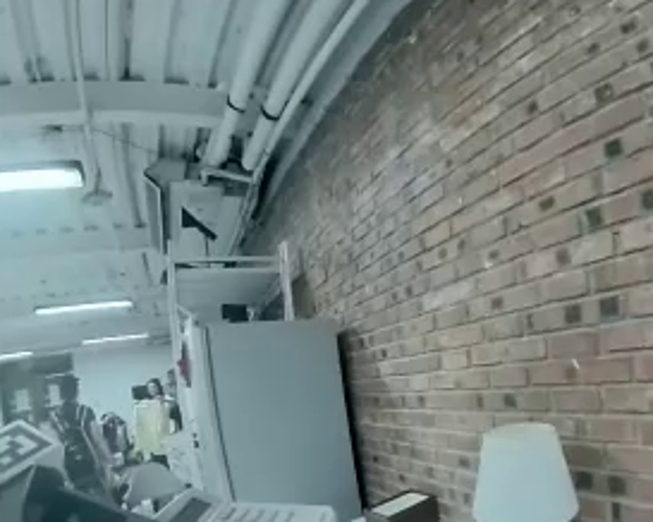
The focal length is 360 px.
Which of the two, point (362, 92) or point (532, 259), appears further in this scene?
point (362, 92)

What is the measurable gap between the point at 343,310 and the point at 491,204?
881 mm

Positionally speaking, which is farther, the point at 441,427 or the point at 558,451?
the point at 441,427

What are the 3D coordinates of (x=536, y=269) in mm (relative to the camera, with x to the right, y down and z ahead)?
(435, -3, 688)

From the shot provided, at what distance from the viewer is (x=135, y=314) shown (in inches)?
187.26

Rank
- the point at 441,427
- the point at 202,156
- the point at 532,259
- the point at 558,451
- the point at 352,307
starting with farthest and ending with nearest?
the point at 202,156 > the point at 352,307 > the point at 441,427 > the point at 532,259 > the point at 558,451

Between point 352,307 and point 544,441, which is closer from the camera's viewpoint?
point 544,441

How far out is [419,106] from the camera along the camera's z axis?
45.43 inches

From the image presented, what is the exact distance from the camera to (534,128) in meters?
0.731

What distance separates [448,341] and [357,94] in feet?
3.756

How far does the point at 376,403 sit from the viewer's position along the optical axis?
128.3 centimetres

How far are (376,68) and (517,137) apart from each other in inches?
33.39

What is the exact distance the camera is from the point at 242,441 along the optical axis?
1.183m

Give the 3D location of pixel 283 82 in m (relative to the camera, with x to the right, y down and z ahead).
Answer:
(-0.207, -0.765, 1.636)

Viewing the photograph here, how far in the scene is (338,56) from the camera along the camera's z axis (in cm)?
167.6

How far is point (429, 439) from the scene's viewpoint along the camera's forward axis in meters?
0.976

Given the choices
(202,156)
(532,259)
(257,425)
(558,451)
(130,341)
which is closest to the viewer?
(558,451)

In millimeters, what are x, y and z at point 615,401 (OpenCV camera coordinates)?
(513, 226, 474)

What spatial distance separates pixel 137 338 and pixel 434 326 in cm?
472.2

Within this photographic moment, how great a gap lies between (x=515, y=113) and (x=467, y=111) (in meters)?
0.176

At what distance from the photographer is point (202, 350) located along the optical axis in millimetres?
1254

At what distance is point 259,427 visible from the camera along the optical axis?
1.221 m

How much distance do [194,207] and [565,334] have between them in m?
2.645
